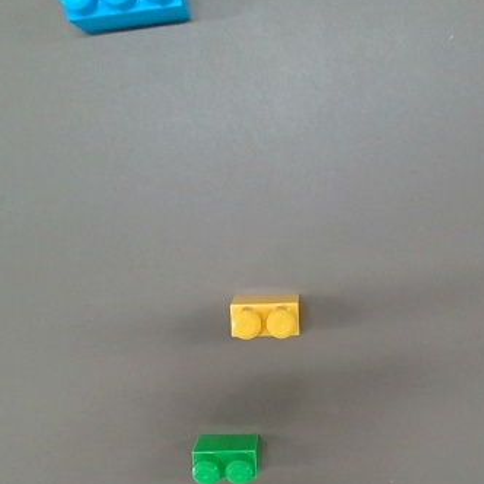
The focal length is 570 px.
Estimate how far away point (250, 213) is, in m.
0.523
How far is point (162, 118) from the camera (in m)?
0.501
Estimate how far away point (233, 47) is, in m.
0.486
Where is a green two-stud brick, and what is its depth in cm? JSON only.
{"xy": [226, 459], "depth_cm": 54.5}
